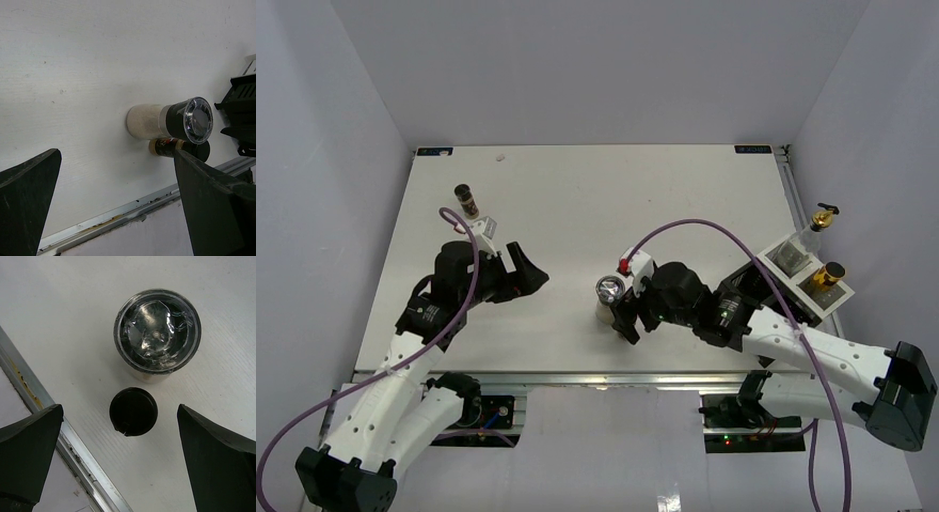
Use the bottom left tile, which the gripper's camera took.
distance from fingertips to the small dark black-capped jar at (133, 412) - 26 millimeters.
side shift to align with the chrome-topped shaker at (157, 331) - 26 millimeters to the right.
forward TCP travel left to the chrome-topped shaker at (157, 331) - 42 millimeters.
